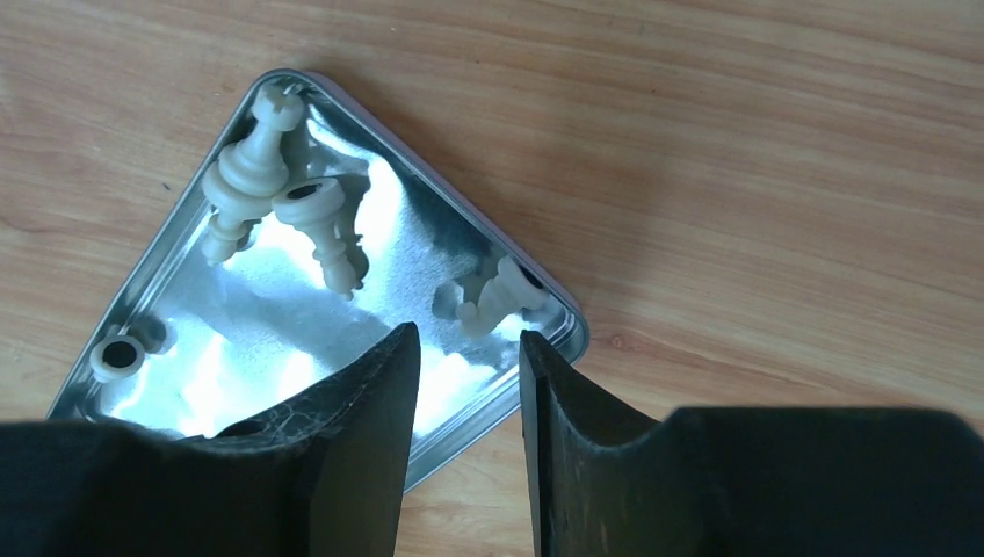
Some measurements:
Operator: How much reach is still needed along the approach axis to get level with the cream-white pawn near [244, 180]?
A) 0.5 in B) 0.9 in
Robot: B
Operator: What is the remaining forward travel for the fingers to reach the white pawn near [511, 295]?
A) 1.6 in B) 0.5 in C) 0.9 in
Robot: B
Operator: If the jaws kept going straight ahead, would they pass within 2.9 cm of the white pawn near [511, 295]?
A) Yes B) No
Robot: A
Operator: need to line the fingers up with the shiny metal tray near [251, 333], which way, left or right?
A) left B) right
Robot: A
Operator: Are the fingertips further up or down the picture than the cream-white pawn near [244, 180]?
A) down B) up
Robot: A
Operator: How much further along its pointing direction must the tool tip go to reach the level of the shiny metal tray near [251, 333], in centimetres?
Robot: 1.4 cm
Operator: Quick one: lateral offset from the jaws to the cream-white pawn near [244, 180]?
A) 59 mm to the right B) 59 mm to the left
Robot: B
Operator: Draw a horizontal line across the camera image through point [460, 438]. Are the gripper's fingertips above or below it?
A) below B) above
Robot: B
